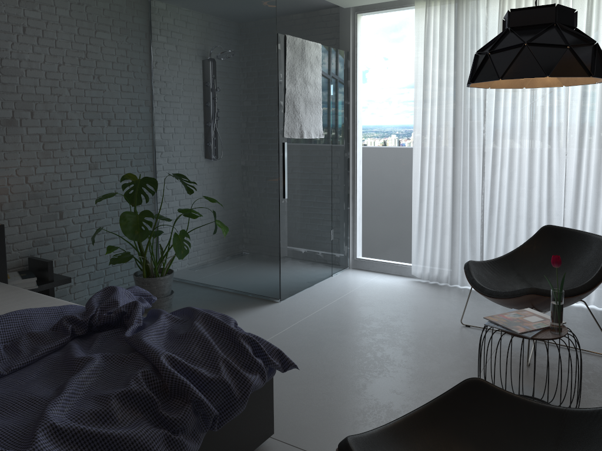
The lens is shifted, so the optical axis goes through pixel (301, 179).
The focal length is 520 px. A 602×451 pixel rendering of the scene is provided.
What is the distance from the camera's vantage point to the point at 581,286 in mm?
2977

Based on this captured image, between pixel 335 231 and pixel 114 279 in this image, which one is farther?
pixel 335 231

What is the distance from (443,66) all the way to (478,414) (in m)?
3.21

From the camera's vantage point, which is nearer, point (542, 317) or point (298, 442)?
point (298, 442)

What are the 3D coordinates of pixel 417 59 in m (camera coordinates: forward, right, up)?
(4.52, 1.01, 1.04)

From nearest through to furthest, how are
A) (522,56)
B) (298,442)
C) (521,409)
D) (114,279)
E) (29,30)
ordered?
(521,409), (522,56), (298,442), (29,30), (114,279)

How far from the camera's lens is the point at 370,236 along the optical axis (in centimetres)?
505

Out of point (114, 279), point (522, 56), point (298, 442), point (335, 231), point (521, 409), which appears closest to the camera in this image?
point (521, 409)

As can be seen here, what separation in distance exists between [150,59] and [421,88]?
2438mm

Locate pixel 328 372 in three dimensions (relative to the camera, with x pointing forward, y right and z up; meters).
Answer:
(2.93, 0.15, -1.09)

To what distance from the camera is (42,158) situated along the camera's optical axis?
3883mm

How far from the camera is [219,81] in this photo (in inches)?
169

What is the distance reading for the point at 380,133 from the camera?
16.1 ft

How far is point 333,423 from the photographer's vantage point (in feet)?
7.96

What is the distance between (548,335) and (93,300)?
202cm

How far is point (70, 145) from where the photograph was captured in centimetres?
407

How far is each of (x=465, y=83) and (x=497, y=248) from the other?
55.0 inches

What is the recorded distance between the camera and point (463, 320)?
3701 millimetres

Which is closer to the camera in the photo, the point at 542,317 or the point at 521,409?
the point at 521,409

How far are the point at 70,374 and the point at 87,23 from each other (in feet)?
10.5

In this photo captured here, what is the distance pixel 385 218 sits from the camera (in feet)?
16.2

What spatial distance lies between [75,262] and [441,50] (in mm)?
3469

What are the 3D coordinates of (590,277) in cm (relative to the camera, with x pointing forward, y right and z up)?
(314, 175, -59)
